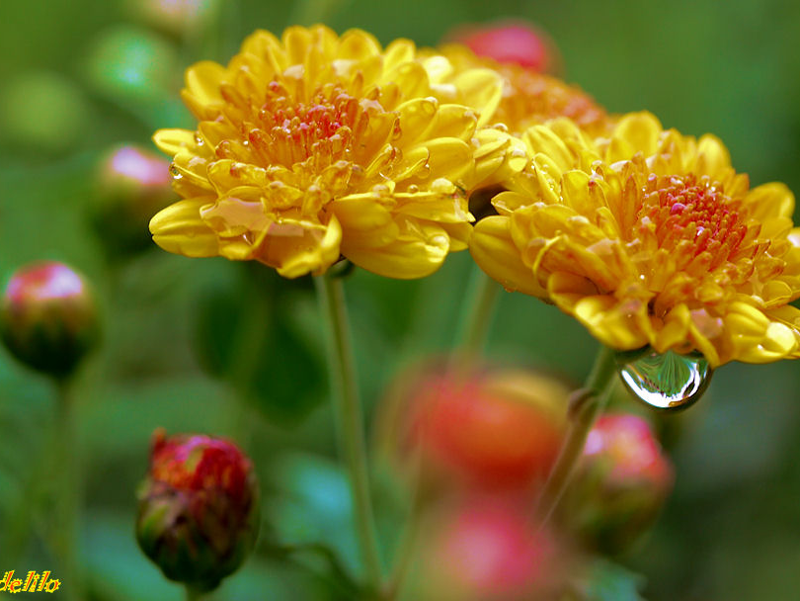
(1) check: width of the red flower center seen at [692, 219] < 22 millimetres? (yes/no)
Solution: Yes
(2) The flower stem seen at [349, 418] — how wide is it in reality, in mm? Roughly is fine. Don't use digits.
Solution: Three millimetres
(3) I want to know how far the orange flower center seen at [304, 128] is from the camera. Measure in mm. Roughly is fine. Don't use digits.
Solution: One hundred forty-five millimetres
